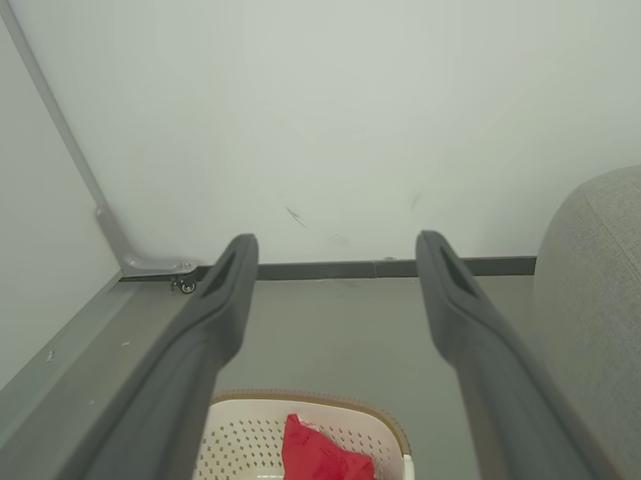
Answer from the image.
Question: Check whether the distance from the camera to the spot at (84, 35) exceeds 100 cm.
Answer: nope

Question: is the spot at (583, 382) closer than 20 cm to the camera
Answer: nope

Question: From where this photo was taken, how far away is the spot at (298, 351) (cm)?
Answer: The spot at (298, 351) sits about 79.9 cm away.

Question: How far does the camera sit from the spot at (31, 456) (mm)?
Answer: Somewhere near 688 mm.

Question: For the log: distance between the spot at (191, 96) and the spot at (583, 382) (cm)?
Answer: approx 78.1 cm

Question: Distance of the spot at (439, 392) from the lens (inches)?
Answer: The spot at (439, 392) sits about 26.0 in away.

